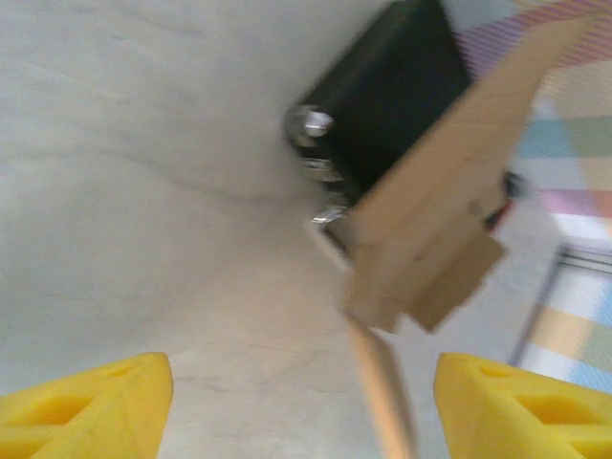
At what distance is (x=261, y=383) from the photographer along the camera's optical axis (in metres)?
0.404

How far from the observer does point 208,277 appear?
34.9 centimetres

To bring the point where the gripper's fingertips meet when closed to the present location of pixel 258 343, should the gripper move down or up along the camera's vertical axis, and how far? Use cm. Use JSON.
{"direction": "down", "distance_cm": 8.3}

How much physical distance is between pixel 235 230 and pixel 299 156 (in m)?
0.096

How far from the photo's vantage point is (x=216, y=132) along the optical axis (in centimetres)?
32.9

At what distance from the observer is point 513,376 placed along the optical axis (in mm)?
75

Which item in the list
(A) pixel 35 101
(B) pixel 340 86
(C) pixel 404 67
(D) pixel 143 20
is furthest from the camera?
(C) pixel 404 67

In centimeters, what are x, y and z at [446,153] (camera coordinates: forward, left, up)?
(21.6, -8.4, 4.5)

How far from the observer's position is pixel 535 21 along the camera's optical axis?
41.1 centimetres

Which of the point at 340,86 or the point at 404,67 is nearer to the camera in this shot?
the point at 340,86

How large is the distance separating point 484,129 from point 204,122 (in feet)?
0.722

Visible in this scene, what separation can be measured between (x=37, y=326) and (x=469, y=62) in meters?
0.566

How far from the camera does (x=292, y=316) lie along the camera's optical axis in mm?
411

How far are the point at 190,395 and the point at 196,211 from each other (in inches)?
6.98

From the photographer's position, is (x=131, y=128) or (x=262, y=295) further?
(x=262, y=295)

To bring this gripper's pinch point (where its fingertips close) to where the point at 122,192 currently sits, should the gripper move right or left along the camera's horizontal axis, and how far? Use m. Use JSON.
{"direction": "left", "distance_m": 0.141}

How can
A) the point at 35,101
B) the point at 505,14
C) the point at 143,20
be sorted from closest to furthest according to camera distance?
the point at 35,101 < the point at 143,20 < the point at 505,14

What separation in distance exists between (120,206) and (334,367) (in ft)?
1.019

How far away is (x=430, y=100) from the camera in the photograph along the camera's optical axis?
379 mm

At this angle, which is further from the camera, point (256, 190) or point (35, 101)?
point (256, 190)

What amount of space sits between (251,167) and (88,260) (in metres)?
0.157

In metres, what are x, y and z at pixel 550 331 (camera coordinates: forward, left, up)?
(0.787, -0.529, -0.213)

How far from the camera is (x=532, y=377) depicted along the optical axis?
0.075 metres

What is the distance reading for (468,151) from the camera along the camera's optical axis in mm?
209

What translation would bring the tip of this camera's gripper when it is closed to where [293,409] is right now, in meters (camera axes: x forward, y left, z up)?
(0.343, 0.010, -0.173)

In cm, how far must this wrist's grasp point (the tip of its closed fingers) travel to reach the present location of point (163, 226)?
25.6

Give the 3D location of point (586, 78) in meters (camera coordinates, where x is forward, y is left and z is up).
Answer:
(0.440, -0.339, 0.180)
